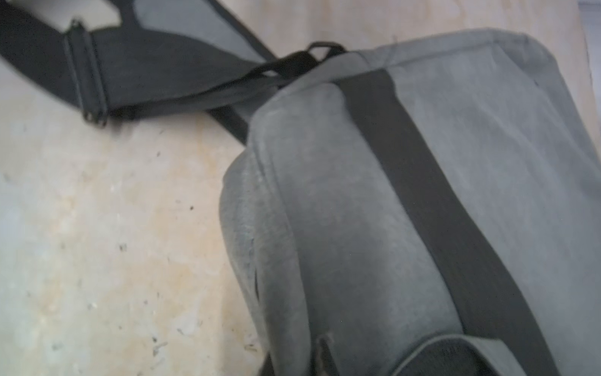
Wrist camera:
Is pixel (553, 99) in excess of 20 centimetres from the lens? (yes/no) Yes.
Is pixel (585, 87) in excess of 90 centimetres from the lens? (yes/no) No.
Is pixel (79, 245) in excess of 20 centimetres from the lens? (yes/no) No.
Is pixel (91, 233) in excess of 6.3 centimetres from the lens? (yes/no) Yes.
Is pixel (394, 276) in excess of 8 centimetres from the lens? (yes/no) Yes.
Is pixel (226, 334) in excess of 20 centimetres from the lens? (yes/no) No.
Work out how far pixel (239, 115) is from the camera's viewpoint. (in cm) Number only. 16.0
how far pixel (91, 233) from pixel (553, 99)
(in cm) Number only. 38.1
